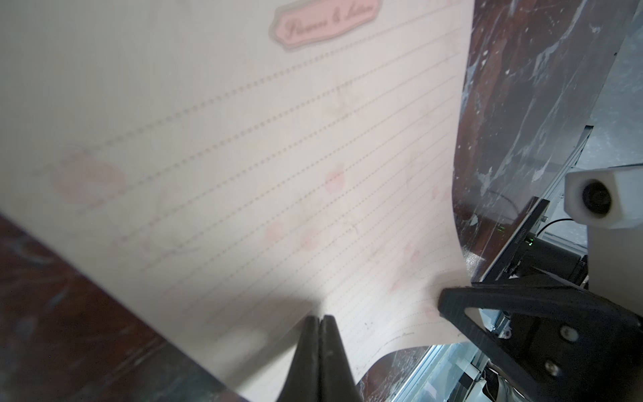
hey which is further back, the point at (393, 348) or the point at (353, 134)

the point at (393, 348)

